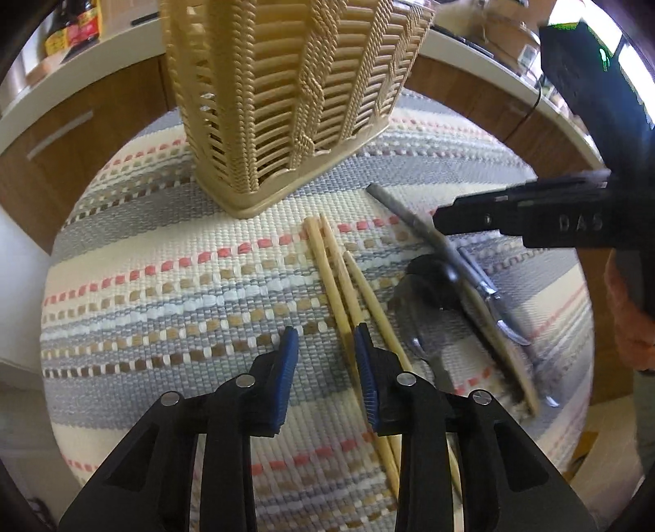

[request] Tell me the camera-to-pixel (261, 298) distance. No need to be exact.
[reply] approx. 134 mm
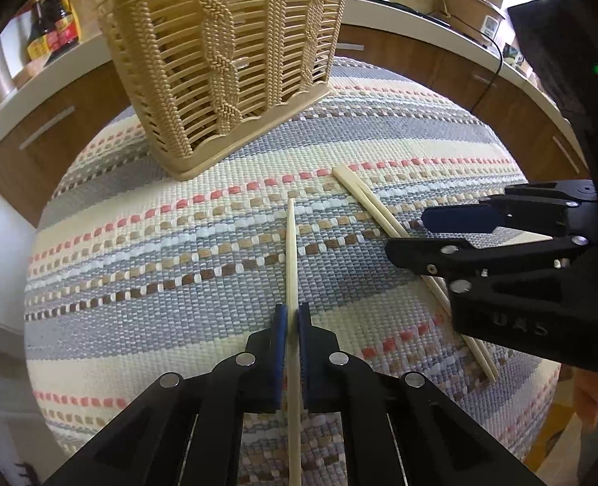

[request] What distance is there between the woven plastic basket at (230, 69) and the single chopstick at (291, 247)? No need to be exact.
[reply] approx. 118 mm
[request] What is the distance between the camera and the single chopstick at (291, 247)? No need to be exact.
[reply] approx. 141 mm
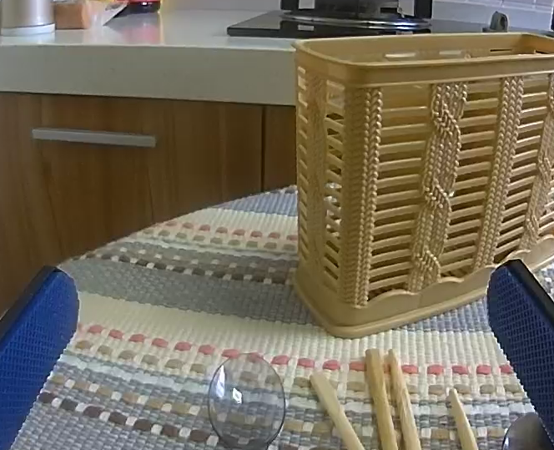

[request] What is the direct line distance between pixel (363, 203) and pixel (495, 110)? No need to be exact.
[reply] approx. 81 mm
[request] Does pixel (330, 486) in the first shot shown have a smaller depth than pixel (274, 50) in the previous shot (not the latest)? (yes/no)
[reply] yes
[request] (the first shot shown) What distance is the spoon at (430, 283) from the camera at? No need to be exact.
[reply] approx. 151 mm
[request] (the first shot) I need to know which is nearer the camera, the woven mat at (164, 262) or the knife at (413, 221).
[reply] the woven mat
